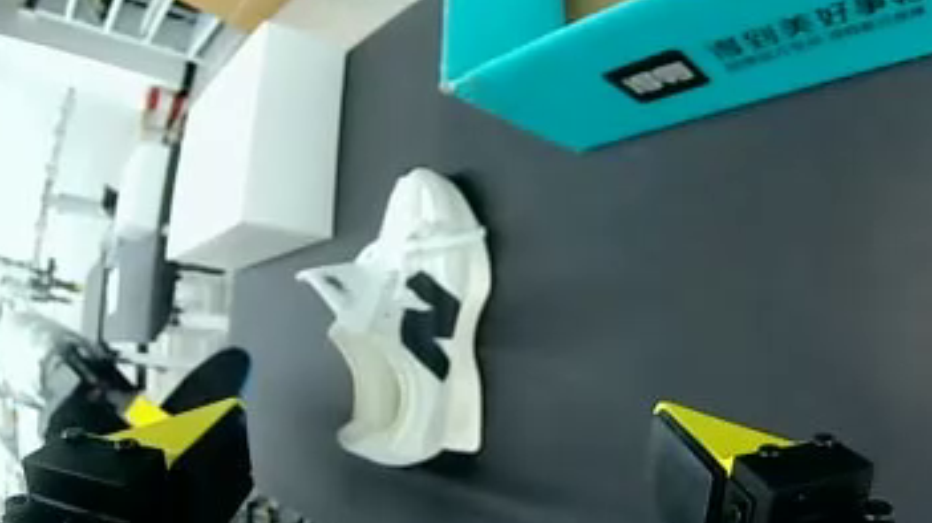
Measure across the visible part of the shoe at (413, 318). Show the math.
Real size ≈ 15.3 cm
Edge pixels: (331, 340), (490, 299)
Size in pixels = √((490 − 331)² + (340 − 299)²) = 164 px
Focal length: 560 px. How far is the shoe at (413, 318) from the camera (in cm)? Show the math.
Depth = focal length × real size ÷ size in pixels = 560 × 15.3 ÷ 164 = 52.2 cm
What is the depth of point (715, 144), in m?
0.384
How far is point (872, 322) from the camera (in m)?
0.272
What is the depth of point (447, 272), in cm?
51.4
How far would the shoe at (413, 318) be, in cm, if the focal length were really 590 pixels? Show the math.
Depth = focal length × real size ÷ size in pixels = 590 × 15.3 ÷ 164 = 55.0 cm
